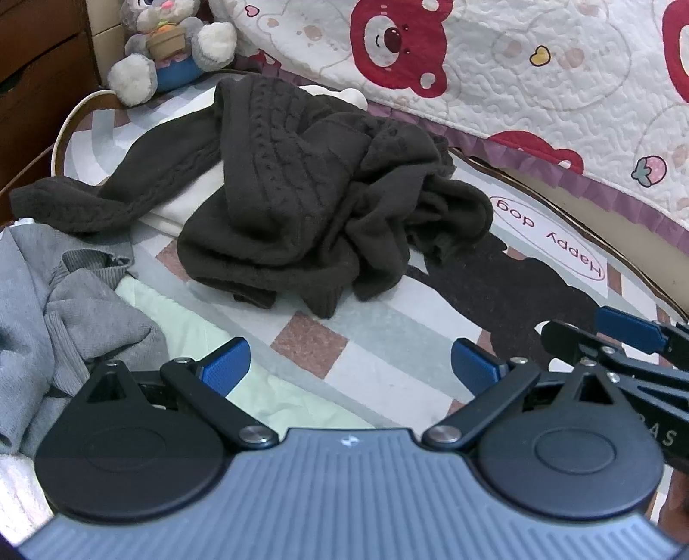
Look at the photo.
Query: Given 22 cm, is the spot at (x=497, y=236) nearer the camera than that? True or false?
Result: False
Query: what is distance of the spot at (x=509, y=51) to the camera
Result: 36.9 cm
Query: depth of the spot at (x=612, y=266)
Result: 48.9 cm
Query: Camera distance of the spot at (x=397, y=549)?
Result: 3.5 cm
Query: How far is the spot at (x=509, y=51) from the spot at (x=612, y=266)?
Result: 44.7 cm
